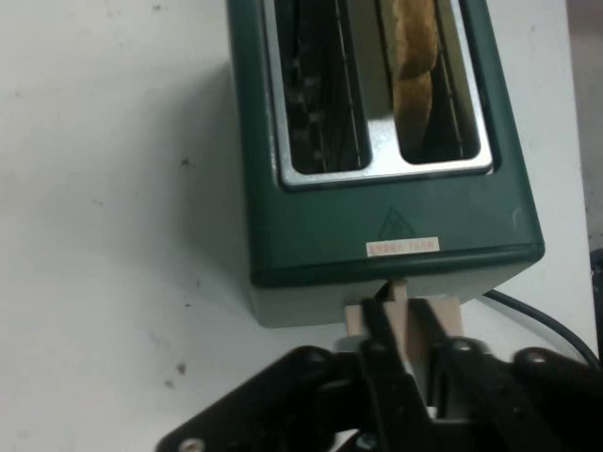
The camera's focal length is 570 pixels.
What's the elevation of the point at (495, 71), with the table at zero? ~163 mm
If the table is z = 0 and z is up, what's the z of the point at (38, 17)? ~0 mm
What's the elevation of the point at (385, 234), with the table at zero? ~157 mm
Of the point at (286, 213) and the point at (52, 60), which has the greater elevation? the point at (286, 213)
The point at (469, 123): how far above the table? ~160 mm
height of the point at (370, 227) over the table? ~157 mm
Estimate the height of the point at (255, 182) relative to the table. ~159 mm
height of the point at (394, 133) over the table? ~157 mm
